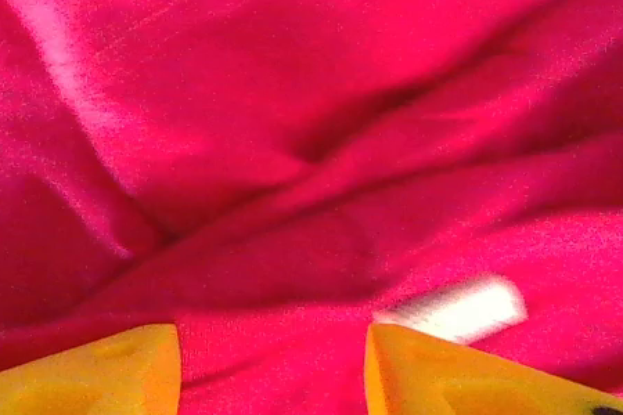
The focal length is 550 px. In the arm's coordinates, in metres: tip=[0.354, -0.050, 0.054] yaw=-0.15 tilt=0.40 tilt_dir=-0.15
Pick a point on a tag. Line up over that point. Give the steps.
Tag: at (454, 305)
Where the gripper would land: (254, 322)
Offset right in the image ≈ 0.042 m
Offset up in the image ≈ -0.006 m (measured parallel to the ground, though from here the point appears above the landing spot)
Image right, in the arm's axes = (cos(yaw), sin(yaw)) = (cos(-0.15), sin(-0.15)) = (0.989, -0.149)
Image up, in the arm's axes = (-sin(yaw), cos(yaw)) = (0.149, 0.989)
Move = offset right * image right + offset up * image up = 0.042 * (0.989, -0.149) + (-0.006) * (0.149, 0.989) = (0.041, -0.012) m
Goal = tip + move = (0.354, -0.050) + (0.041, -0.012) = (0.395, -0.062) m
Distance to move = sqrt(0.041^2 + (-0.012)^2) = 0.043 m
Lined up before the move (within 0.02 m)? 0.043 >= 0.02, so no
